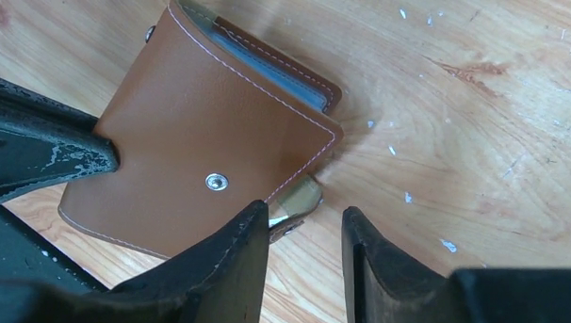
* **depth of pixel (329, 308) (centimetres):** 19
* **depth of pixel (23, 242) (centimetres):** 28
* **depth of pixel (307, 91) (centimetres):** 15
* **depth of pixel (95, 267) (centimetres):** 25
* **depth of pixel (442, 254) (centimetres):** 17
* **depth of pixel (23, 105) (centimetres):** 14
